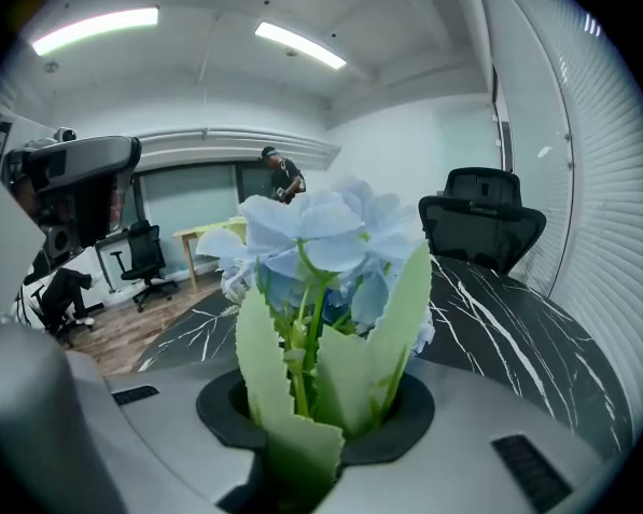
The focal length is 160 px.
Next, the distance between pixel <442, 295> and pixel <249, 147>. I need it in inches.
The distance is about 119.7 in.

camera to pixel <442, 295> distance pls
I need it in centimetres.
It's about 27.4 cm away.

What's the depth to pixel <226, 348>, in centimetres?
Maybe 18.3 cm.

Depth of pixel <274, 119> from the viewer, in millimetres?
2289 mm or so.

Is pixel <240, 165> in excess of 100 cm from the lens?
yes

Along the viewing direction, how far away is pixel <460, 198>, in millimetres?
It's about 483 mm away.

